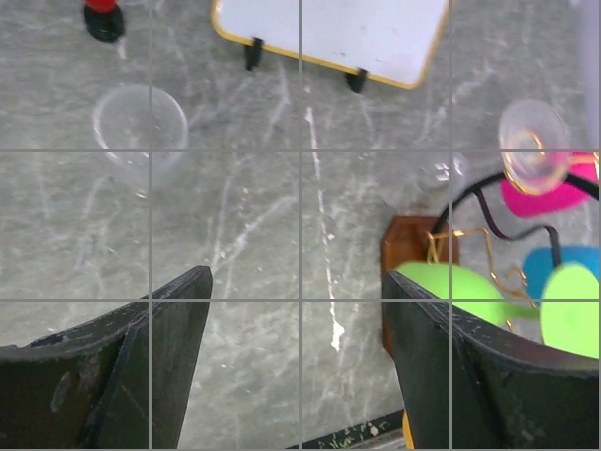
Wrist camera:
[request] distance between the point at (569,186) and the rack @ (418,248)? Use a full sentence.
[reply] The segment joining the point at (569,186) and the rack @ (418,248) has a length of 8 in.
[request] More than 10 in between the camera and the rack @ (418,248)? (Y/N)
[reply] Y
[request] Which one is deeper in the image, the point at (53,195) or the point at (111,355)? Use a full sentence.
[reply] Between the point at (111,355) and the point at (53,195), the greater distance from the camera belongs to the point at (53,195).
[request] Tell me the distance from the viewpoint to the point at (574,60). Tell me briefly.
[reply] The depth of the point at (574,60) is 28 in.
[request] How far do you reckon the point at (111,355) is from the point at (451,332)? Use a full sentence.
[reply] Taking depth into account, the point at (111,355) and the point at (451,332) are 3 in apart.
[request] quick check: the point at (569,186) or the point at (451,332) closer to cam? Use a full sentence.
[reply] Checking the point at (569,186) against the point at (451,332), the one with less depth is the point at (451,332).
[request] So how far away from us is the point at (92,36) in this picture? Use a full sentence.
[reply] The distance between the lens and the point at (92,36) is 16 in.
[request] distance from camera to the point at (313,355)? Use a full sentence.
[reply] Relative to the camera, the point at (313,355) sits at a depth of 19 in.
